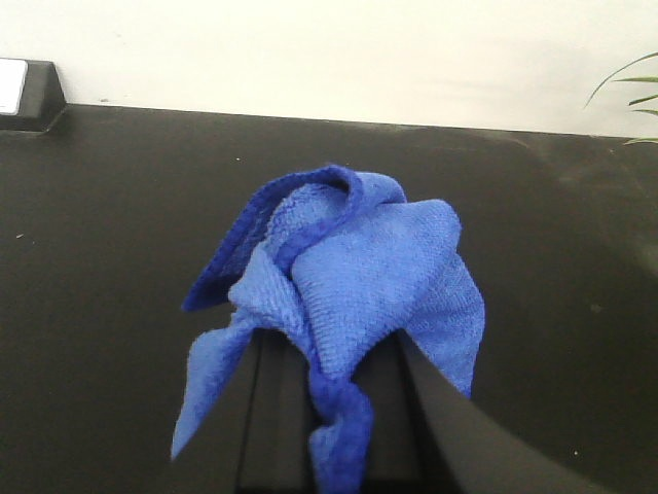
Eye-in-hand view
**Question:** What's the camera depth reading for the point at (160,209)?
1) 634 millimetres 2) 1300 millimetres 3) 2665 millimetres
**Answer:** 1

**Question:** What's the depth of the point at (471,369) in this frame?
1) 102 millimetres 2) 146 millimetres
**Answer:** 2

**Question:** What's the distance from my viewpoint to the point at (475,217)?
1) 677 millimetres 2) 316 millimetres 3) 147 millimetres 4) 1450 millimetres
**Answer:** 1

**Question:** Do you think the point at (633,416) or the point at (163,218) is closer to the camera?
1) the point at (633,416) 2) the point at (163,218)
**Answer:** 1

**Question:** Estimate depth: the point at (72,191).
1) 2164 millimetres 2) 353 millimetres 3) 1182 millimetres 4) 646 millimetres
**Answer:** 4

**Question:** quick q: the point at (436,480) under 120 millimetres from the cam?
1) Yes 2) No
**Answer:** 1

